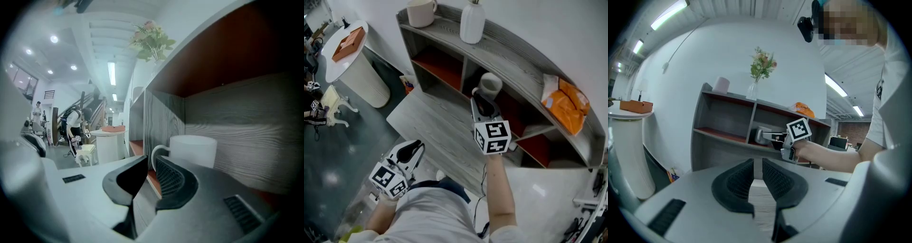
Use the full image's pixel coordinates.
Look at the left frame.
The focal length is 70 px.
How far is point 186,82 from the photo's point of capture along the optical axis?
130 mm

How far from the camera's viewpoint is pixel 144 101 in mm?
168

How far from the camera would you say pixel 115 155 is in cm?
93.5

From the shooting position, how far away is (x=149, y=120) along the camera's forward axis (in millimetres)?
169

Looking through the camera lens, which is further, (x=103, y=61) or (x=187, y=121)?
(x=103, y=61)

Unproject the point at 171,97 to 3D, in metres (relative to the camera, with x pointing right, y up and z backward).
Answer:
(0.057, 0.068, -0.197)

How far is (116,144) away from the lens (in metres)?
0.939

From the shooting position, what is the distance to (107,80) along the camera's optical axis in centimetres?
260.5

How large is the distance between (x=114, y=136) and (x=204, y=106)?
1029 millimetres

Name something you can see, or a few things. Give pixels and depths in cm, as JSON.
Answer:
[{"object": "cup", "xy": [195, 149], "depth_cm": 8.3}]

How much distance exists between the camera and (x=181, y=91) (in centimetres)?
17.3

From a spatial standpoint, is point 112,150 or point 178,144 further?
point 112,150

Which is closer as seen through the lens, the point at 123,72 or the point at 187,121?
the point at 187,121

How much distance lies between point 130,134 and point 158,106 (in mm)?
338

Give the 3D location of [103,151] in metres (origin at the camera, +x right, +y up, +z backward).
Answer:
(-0.686, -0.441, -0.853)

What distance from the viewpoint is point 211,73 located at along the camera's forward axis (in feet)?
0.285

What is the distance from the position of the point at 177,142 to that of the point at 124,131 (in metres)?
1.095

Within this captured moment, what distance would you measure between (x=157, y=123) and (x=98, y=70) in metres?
3.206
